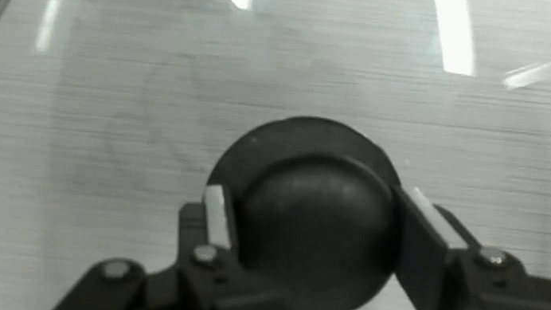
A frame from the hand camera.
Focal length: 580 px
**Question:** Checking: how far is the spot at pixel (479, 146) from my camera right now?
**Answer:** 30.4 cm

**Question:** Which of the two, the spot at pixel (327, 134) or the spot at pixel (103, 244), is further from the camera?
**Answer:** the spot at pixel (103, 244)

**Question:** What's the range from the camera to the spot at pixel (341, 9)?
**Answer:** 28.6 cm

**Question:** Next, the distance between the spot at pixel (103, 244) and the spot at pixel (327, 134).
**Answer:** 17.7 cm

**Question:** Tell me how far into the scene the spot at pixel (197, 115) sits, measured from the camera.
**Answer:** 29.1 cm

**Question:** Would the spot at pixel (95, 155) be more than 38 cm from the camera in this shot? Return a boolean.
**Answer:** false

